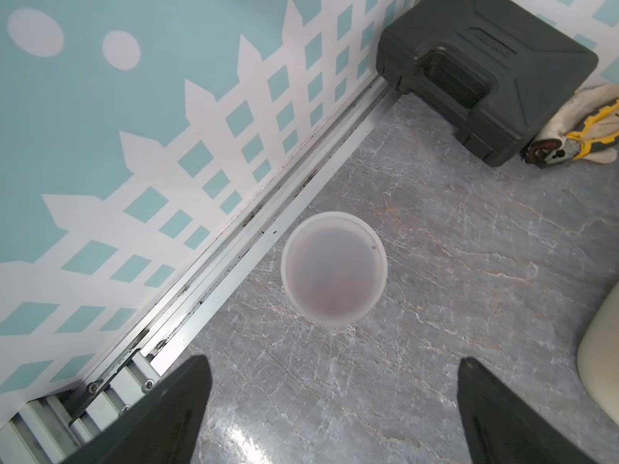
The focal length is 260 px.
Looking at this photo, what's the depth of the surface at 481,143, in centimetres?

31.1 cm

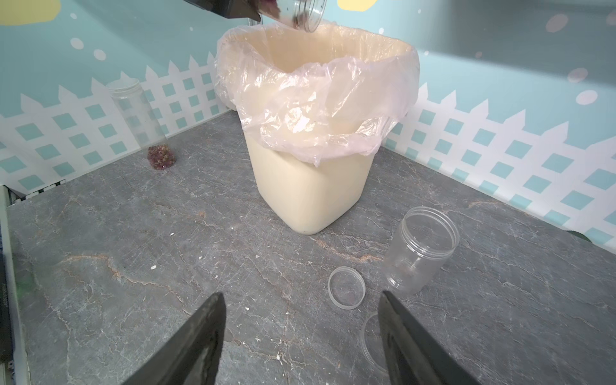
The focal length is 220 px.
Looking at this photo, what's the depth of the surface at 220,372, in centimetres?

26.3 cm

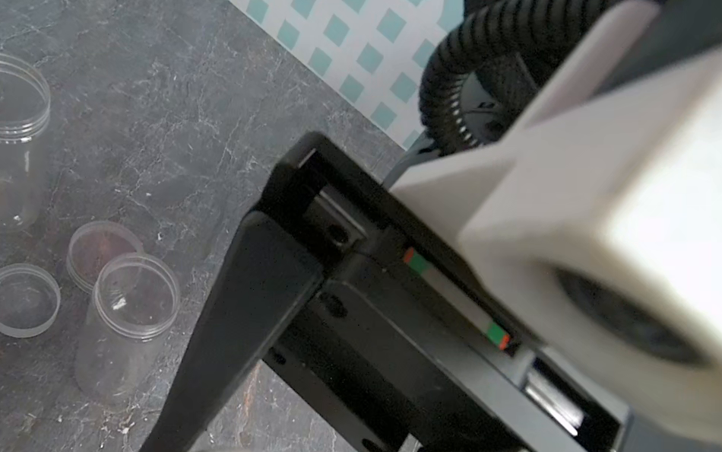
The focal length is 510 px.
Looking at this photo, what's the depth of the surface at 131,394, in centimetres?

34.8 cm

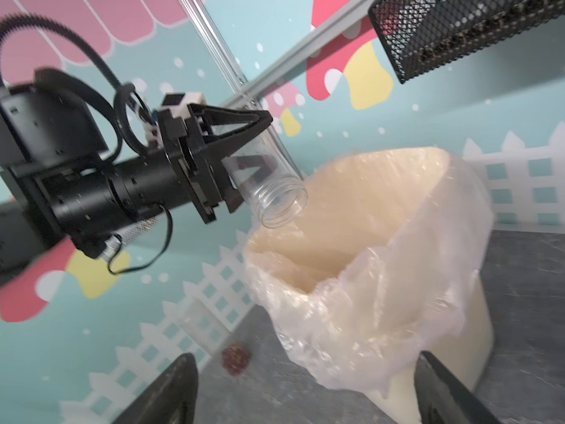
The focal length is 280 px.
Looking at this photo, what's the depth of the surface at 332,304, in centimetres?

19.1 cm

